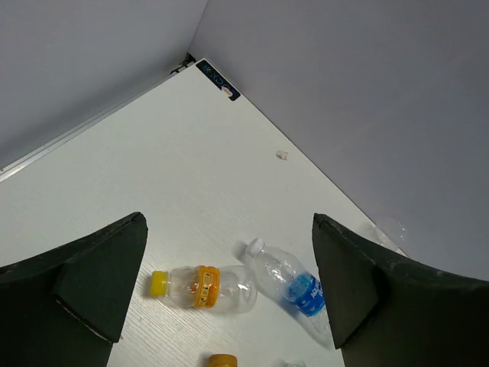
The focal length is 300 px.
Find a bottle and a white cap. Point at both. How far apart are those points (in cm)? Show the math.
Bottle: pixel (225, 290), depth ≈ 42.9 cm
White cap: pixel (255, 246), depth ≈ 46.9 cm
Difference across the image ≈ 7.1 cm
Depth difference = 46.9 - 42.9 = 4.0 cm
Distance = sqrt(difference across the image^2 + depth difference^2) = sqrt(7.1^2 + 4.0^2) = 8.1 cm
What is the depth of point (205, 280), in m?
0.400
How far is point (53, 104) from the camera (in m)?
0.423
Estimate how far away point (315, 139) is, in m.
0.629
